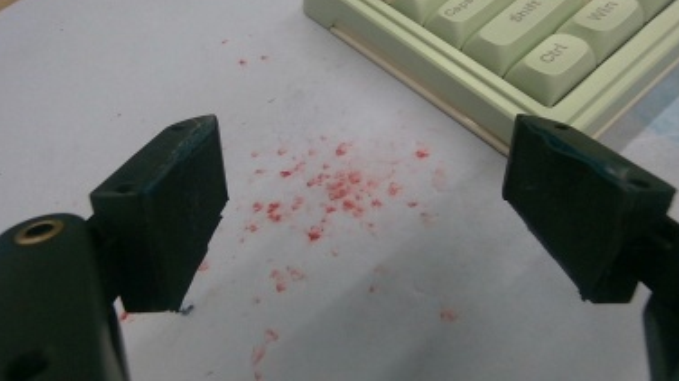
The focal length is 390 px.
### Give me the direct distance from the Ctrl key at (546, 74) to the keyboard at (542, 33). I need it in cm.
2.1 centimetres

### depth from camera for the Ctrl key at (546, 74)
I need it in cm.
11.9 centimetres

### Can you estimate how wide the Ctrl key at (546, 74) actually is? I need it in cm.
2.3 centimetres

